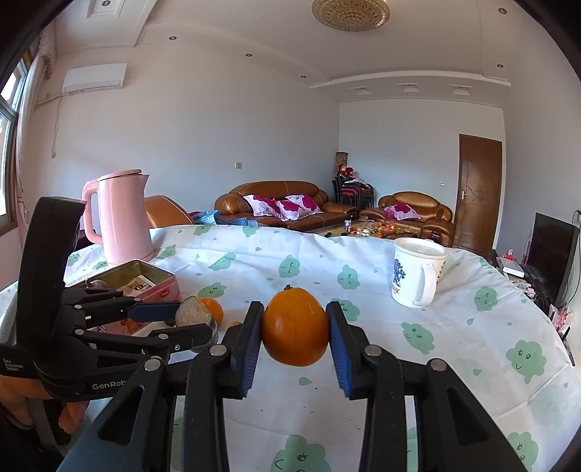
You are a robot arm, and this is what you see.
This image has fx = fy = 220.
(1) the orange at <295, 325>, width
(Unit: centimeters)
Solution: It's about 3.3 cm across.
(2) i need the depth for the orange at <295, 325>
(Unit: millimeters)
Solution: 97 mm or so.
